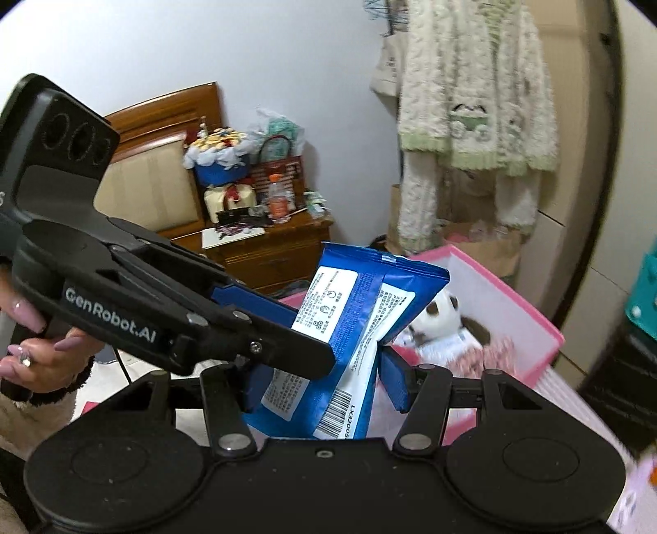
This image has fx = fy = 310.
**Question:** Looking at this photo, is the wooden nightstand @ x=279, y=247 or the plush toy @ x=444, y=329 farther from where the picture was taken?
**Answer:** The wooden nightstand

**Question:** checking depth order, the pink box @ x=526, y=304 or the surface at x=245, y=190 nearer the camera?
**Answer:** The pink box @ x=526, y=304

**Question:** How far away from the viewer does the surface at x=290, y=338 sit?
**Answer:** 11.7 centimetres

